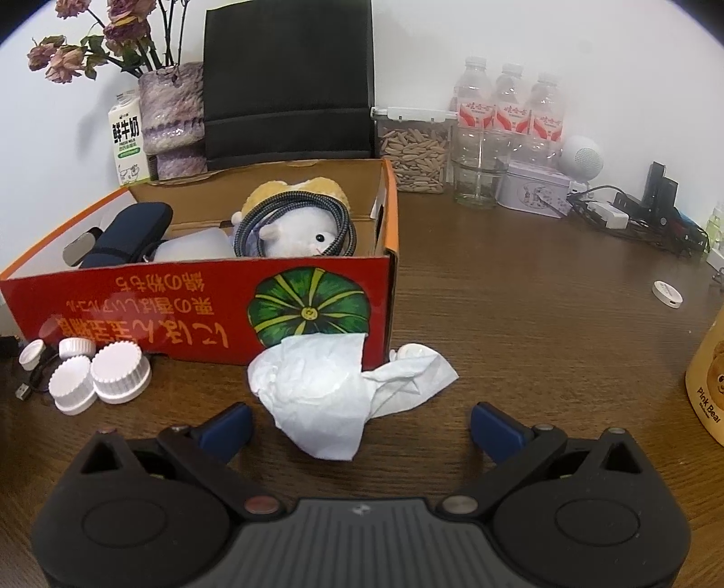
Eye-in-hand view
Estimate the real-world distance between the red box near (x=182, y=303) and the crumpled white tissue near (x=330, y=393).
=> Taking depth into account, the red box near (x=182, y=303) and the crumpled white tissue near (x=330, y=393) are 0.092 metres apart.
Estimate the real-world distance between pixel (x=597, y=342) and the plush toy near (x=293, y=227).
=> Taking depth into account, pixel (x=597, y=342) and the plush toy near (x=293, y=227) are 0.239 metres apart.
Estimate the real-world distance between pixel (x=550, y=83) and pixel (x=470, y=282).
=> Taking depth into account, pixel (x=550, y=83) and pixel (x=470, y=282) are 0.427 metres apart.
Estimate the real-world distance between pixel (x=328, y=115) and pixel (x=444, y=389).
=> Taking depth into account, pixel (x=328, y=115) and pixel (x=444, y=389) are 0.396 metres apart.
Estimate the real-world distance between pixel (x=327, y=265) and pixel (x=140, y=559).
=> Taking depth into account, pixel (x=327, y=265) and pixel (x=140, y=559) are 0.123 metres apart.
